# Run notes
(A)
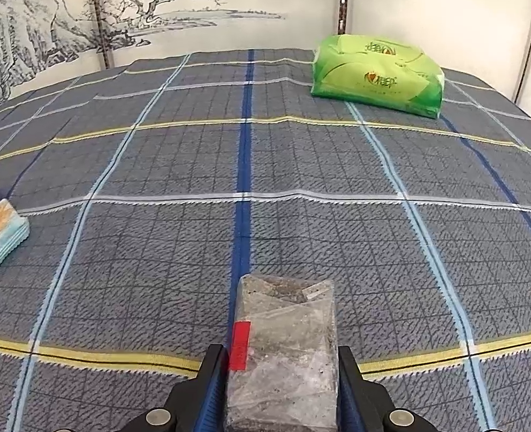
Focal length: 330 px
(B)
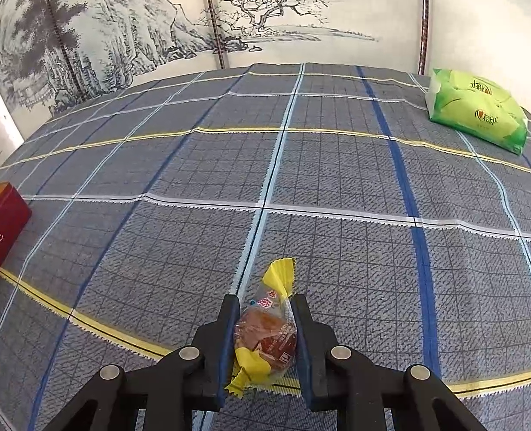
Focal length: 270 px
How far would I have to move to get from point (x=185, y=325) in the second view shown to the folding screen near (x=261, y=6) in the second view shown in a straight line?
644 millimetres.
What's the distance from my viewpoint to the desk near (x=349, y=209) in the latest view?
171 millimetres.
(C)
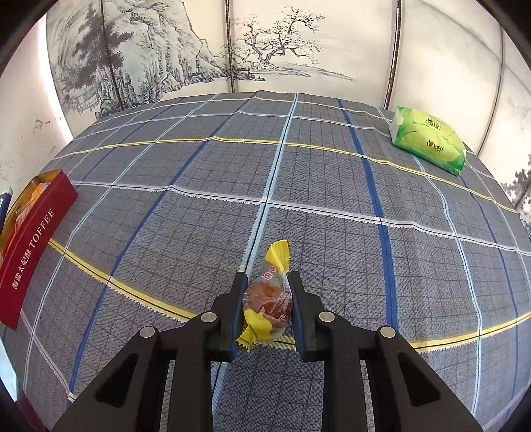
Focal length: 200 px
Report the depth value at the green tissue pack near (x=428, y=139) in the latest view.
214 millimetres.
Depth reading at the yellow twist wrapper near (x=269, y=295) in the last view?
93 millimetres.
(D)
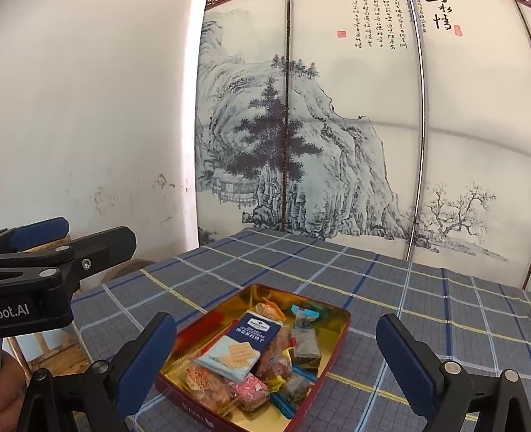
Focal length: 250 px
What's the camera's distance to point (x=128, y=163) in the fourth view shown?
958 millimetres.
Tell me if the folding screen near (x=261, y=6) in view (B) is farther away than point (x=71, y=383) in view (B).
Yes.
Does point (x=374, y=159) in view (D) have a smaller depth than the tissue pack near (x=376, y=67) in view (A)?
No.
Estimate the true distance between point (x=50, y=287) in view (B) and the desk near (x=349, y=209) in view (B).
231 millimetres.
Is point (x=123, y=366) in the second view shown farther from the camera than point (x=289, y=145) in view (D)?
No.
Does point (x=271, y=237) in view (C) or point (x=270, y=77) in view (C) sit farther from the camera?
Point (x=270, y=77) in view (C).
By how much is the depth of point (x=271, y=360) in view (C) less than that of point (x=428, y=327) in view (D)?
237 millimetres.
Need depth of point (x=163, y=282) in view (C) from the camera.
129 millimetres.
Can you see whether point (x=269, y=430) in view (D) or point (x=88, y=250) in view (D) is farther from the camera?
Point (x=269, y=430) in view (D).
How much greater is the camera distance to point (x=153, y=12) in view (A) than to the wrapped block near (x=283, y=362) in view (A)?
455 millimetres.
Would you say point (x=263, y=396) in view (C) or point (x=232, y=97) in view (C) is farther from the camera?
Point (x=232, y=97) in view (C).
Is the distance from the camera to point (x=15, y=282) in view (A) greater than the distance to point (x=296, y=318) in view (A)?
Yes.
